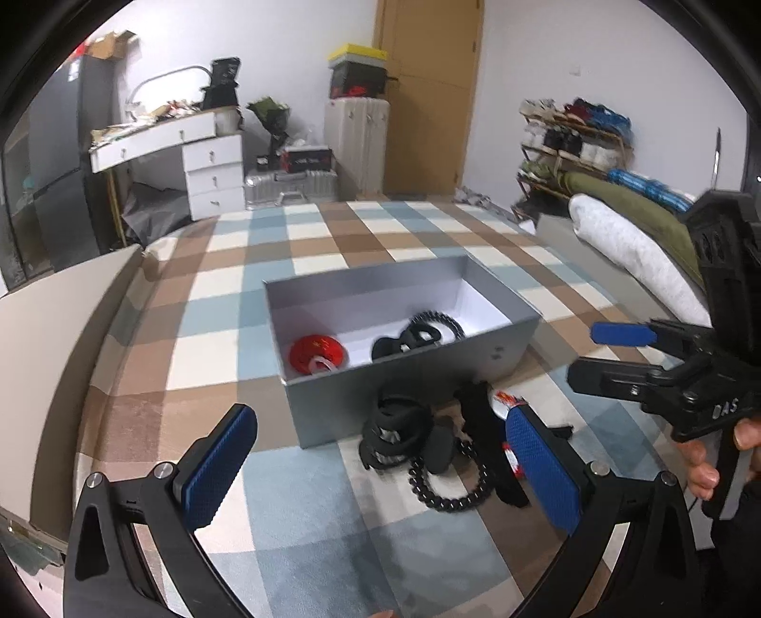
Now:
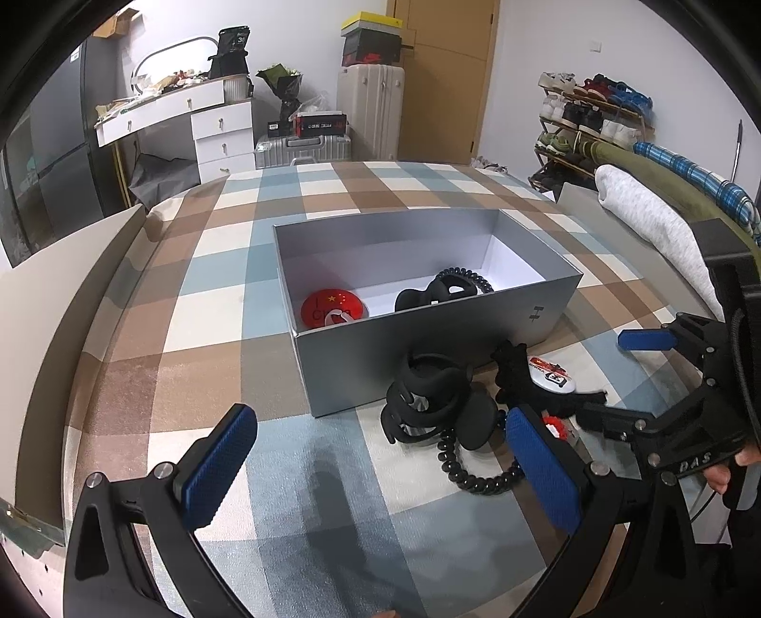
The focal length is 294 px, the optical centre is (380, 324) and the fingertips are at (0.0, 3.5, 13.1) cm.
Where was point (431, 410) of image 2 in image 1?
[400, 442]
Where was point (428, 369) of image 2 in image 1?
[396, 408]
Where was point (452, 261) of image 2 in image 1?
[426, 304]
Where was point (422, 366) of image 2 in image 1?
[390, 405]
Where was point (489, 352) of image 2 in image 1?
[452, 390]
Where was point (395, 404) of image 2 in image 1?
[369, 437]
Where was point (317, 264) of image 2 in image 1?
[303, 313]
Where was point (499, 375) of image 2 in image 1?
[463, 409]
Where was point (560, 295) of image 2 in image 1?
[521, 335]
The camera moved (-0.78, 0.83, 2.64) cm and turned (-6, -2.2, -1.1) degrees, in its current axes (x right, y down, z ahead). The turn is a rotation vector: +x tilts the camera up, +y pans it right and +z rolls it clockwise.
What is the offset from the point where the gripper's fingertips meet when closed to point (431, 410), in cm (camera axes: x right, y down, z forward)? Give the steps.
Same point in image 1: (400, 442)
Lens distortion: too large to triangulate
Depth ≈ 12.1 cm
Right of the camera ≈ 2.2 cm
Down from the camera ≈ 3.7 cm
From the fingertips = (right, down, depth) - fingertips = (2.2, 3.7, 12.1) - (0.0, 3.5, 13.1) = (2.2, 0.2, -1.0) cm
Is that point where the fingertips would close? maybe
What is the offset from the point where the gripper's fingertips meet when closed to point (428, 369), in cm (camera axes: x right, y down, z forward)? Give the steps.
Same point in image 1: (396, 408)
Lens distortion: small
With the camera's turn undone = (396, 408) rotated by (6, 2.2, 1.1) degrees = (406, 376)
Parallax in x = 406 - 428 = -22 px
Pixels from centre = 406 - 380 = 26 px
Depth = (focal length * move right - pixels from centre * move ahead) / parallax = (294 * (-0.78) - 26 * 2.64) / (-22) = (-229.32 - 68.64) / (-22) = -297.96 / (-22) = 13.5 cm
Right of the camera = (x - centre x) * depth / focal length = (428 - 380) * 13.5 / 294 = 2.2 cm
Down from the camera = (y - centre y) * depth / focal length = (369 - 324) * 13.5 / 294 = 2.1 cm
From the fingertips = (right, down, depth) - fingertips = (2.2, 2.1, 13.5) - (0.0, 3.5, 13.1) = (2.2, -1.4, 0.4) cm
Is that point where the fingertips would close? maybe
